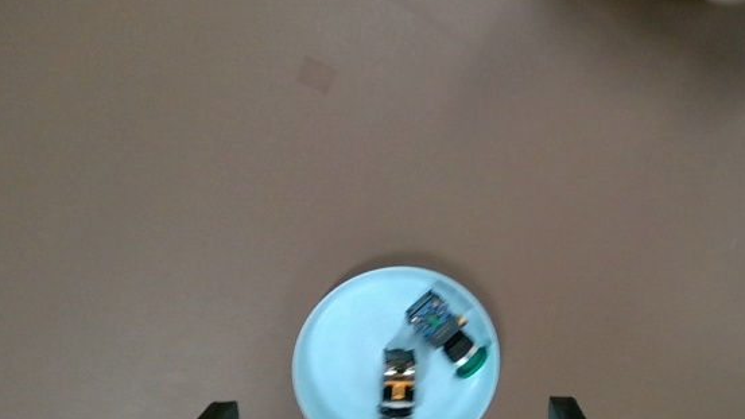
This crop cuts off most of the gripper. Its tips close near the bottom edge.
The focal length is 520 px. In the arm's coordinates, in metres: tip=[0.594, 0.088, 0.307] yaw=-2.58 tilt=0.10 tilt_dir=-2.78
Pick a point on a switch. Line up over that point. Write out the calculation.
Switch: pixel (398, 385)
Going straight down, the gripper lands at: (386, 243)
Offset right in the picture ≈ 0.008 m
Offset up in the picture ≈ -0.119 m
Picture right, in the arm's axes = (cos(yaw), sin(yaw)) = (cos(-2.58), sin(-2.58)) = (-0.846, -0.533)
Picture up, in the arm's axes = (-sin(yaw), cos(yaw)) = (0.533, -0.846)
Move = offset right × picture right + offset up × picture up = 0.008 × (-0.846, -0.533) + (-0.119) × (0.533, -0.846) = (-0.070, 0.096) m
Target = tip + move = (0.594, 0.088) + (-0.070, 0.096) = (0.524, 0.184) m
Length of the move = √((-0.070)² + 0.096²) = 0.119 m
Lined up before moving (within 0.02 m)? 0.119 ≥ 0.02, so no
